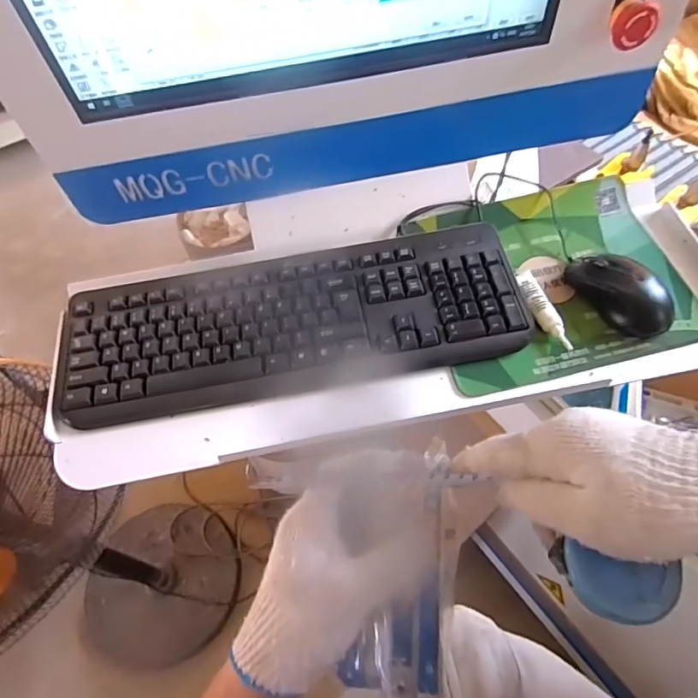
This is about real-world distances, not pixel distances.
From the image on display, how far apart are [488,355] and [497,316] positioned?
1.54 inches

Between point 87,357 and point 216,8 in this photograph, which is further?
point 87,357

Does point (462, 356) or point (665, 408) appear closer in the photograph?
point (462, 356)

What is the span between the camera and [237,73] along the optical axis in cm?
43.4

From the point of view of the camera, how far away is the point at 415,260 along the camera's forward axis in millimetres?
509

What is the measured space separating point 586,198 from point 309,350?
36.1 centimetres

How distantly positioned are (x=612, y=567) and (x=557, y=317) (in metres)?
0.239

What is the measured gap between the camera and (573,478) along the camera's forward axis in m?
0.279

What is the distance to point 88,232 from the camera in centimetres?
221.4

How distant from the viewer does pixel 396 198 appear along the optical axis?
21.72 inches

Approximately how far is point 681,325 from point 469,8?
0.349 meters

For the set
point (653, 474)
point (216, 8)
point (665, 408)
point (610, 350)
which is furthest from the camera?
point (665, 408)

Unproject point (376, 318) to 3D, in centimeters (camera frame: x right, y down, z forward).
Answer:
(2.7, -2.9, 47.6)

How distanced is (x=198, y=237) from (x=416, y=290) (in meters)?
1.412

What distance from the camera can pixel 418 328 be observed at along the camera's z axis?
0.468m

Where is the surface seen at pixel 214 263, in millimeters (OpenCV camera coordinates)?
(-145, -91, 531)

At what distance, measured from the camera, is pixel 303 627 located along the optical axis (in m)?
0.299

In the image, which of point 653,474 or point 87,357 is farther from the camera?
point 87,357

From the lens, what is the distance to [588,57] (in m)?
0.462

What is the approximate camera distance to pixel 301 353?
1.509 ft

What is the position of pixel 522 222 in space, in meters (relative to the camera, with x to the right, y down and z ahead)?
(0.196, -0.142, 0.559)

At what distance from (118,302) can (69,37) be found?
9.04 inches

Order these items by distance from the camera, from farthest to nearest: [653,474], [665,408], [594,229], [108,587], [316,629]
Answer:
1. [108,587]
2. [665,408]
3. [594,229]
4. [316,629]
5. [653,474]
